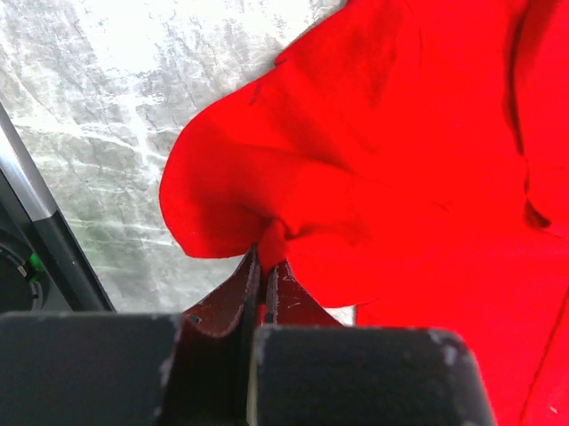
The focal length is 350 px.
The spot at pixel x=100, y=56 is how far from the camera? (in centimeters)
approximately 14.5 cm
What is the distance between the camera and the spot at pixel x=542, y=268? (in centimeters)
approximately 24.2 cm
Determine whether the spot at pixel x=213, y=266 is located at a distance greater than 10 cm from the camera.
yes
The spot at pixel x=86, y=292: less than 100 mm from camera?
no
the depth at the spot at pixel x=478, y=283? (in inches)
approximately 9.4 in
